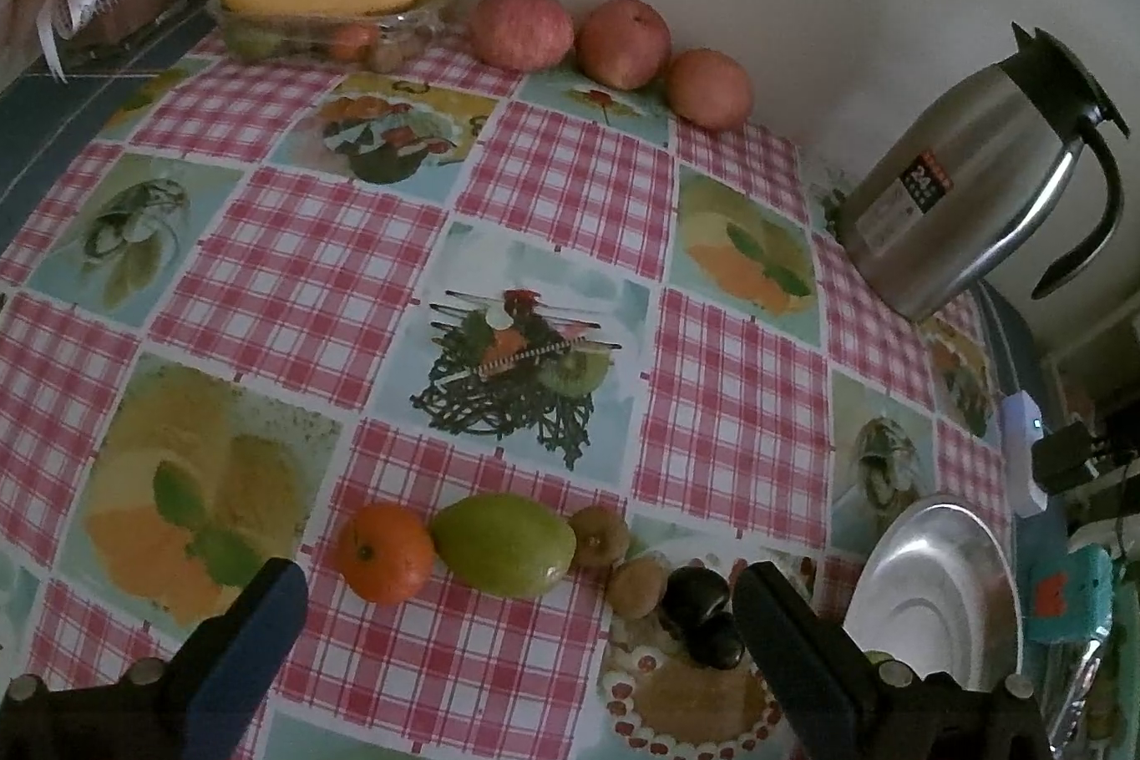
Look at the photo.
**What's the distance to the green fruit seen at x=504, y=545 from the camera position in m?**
0.173 m.

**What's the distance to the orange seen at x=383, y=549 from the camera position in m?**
0.165 m.

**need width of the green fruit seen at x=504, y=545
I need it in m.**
0.037 m.

